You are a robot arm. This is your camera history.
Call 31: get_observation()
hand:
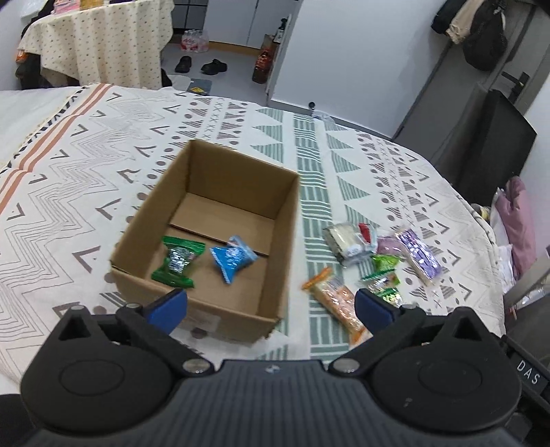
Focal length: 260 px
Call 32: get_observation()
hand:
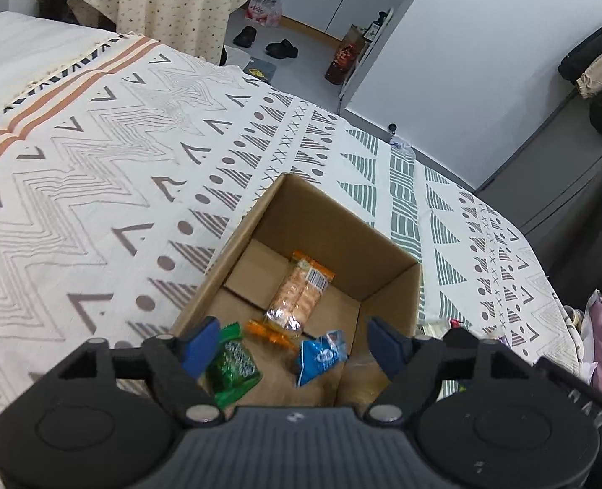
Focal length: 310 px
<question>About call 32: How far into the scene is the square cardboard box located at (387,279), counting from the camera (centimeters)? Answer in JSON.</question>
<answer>{"result_cm": 30.4}</answer>
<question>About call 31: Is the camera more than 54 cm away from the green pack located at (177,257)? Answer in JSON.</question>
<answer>{"result": false}</answer>
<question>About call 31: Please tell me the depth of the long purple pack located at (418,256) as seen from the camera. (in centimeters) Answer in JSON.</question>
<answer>{"result_cm": 40.4}</answer>
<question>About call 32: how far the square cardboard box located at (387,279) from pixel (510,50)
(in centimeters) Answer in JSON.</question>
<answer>{"result_cm": 145.8}</answer>
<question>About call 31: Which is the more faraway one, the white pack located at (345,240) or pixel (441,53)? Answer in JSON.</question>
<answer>{"result": "pixel (441,53)"}</answer>
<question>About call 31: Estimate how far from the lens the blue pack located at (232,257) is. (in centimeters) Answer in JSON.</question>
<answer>{"result_cm": 29.6}</answer>
